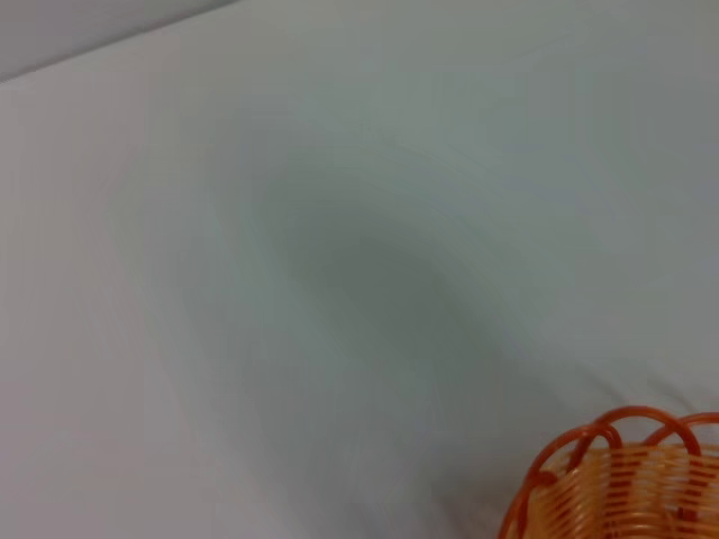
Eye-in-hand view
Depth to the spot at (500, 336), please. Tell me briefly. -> The spot at (500, 336) sits about 27.8 cm away.
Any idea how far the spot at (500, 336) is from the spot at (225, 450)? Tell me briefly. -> approx 11.7 cm
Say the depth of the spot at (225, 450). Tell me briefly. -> Estimated at 23.7 cm.
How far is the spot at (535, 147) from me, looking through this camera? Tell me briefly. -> Depth: 34.0 cm.
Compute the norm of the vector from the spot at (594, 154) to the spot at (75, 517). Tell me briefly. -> Approximately 27.9 cm.
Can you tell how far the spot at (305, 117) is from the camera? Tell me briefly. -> Its depth is about 33.1 cm.
